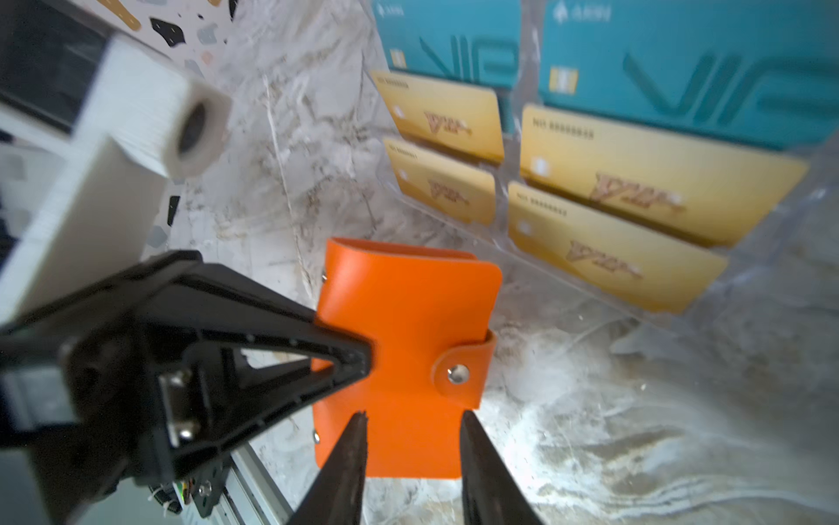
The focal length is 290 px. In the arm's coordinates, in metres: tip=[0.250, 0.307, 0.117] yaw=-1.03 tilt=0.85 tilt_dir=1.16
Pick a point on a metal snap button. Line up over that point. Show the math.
Metal snap button: pixel (458, 373)
Going straight down, the gripper lands at: (472, 395)
Offset right in the image ~ -0.003 m
Offset up in the image ~ 0.010 m
Image right, in the arm's axes = (cos(yaw), sin(yaw)) = (cos(-1.03), sin(-1.03)) = (0.515, -0.857)
Image up, in the arm's axes = (-sin(yaw), cos(yaw)) = (0.857, 0.515)
Move = offset right * image right + offset up * image up = -0.003 * (0.515, -0.857) + 0.010 * (0.857, 0.515) = (0.007, 0.008) m
Target = tip + move = (0.250, 0.307) + (0.007, 0.008) = (0.257, 0.315) m
Distance to move = sqrt(0.007**2 + 0.008**2) = 0.011 m
Lined up before the move (within 0.02 m)? 0.011 < 0.02, so yes
